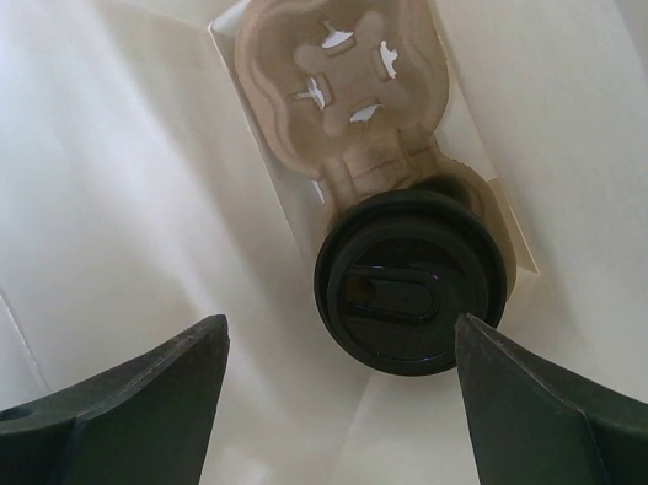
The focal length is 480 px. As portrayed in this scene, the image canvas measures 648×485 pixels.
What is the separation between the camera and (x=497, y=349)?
0.11m

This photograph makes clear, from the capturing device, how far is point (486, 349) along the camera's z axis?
0.376 ft

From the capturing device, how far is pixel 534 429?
84mm

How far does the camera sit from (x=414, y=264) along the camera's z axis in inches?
8.05

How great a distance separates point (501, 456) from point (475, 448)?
0.02 m

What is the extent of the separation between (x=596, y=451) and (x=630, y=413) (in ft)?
0.05

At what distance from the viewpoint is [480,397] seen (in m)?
0.12

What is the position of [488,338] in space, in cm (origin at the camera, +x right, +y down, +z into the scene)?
(4.1, 2.4, 11.7)

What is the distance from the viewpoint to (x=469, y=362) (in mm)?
130

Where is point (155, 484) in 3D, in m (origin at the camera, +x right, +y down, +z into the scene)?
(-0.033, 0.048, 0.094)

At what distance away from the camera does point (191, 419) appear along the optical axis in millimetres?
115

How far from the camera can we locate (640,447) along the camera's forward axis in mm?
53

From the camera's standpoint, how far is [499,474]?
0.339ft

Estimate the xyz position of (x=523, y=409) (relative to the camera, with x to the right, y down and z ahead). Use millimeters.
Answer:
(38, 32, 90)
